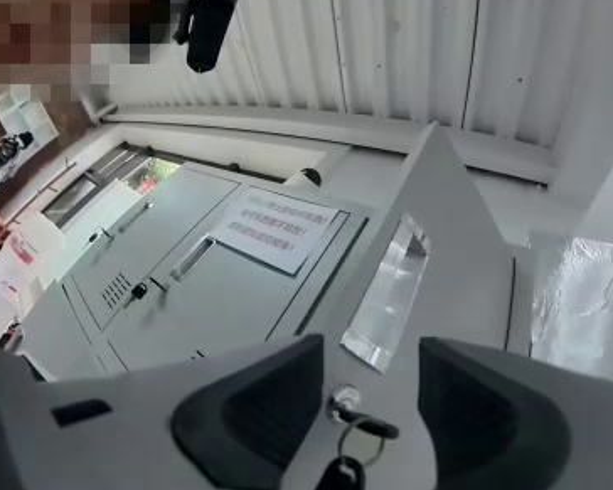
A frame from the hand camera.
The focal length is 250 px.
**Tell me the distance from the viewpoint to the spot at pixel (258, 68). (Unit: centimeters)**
160.6 cm

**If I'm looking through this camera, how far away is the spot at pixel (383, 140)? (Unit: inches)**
51.0 in

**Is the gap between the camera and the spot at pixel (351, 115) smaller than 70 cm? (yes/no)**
No

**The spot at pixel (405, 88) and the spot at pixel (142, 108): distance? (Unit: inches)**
136.8 in

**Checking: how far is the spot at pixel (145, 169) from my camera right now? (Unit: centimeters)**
297.0 cm

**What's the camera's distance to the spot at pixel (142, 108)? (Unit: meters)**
2.996 m

